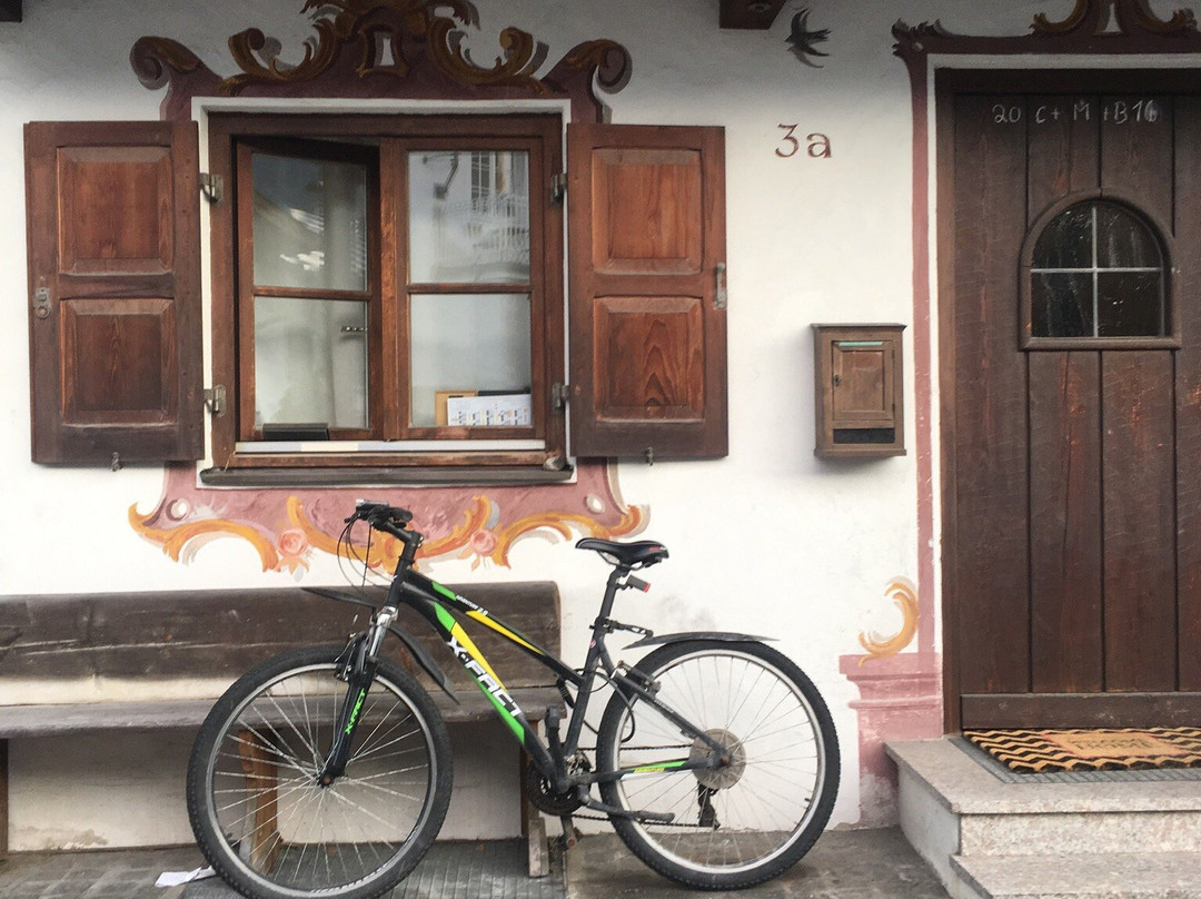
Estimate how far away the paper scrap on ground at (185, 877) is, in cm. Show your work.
Endpoints: (155, 881), (215, 874)
Real span ≈ 19.2 cm
Span in the image = √((215 − 155)² + (881 − 874)²) = 60 px
Focal length ≈ 1130 px
Distance from the camera = focal length × real span ÷ span in the image = 1130 × 19.2 ÷ 60 = 361.6 cm
